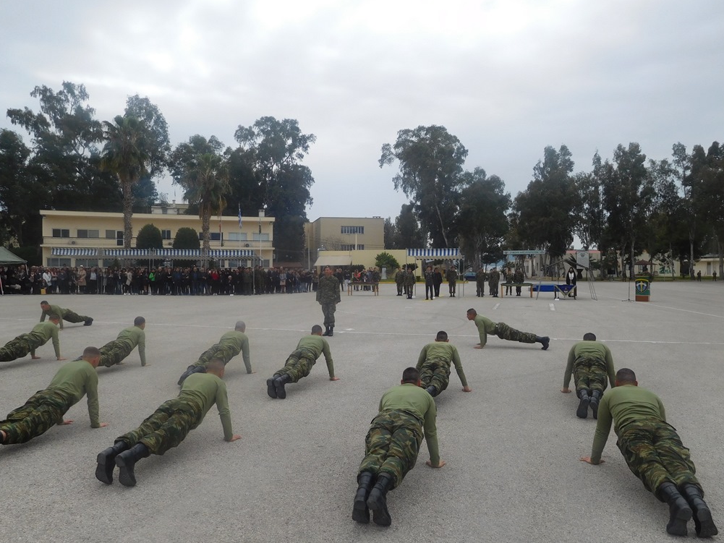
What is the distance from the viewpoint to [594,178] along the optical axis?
68.6 m

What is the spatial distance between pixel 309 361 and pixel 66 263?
190 ft

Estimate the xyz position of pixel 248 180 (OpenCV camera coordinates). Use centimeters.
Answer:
(-1492, -1197, 7442)

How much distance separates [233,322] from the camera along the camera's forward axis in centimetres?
1827

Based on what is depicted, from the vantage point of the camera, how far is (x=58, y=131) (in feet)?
212

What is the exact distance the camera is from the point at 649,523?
14.0 feet

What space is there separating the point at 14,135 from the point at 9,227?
35.5ft

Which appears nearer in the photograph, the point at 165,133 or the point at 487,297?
the point at 487,297

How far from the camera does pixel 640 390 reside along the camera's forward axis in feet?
17.1

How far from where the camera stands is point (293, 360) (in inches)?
344

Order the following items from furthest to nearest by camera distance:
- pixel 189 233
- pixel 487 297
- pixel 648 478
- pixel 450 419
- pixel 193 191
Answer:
pixel 189 233
pixel 193 191
pixel 487 297
pixel 450 419
pixel 648 478

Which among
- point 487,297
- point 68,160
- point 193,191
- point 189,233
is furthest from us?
point 68,160

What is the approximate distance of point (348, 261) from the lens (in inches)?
2574

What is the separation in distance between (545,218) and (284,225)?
1329 inches

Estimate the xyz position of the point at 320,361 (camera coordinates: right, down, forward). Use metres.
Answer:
(-0.81, 1.78, 11.16)

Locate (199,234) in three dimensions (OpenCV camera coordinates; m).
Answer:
(-18.56, -4.23, 64.95)

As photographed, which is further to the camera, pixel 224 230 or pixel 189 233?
pixel 224 230

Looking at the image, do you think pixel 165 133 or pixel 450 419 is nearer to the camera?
pixel 450 419

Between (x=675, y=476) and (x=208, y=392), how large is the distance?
4.32 metres

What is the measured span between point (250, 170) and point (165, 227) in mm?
16242

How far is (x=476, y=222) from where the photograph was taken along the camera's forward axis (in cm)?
6899

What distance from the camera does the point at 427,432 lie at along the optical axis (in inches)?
207

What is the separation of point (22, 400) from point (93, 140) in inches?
2586
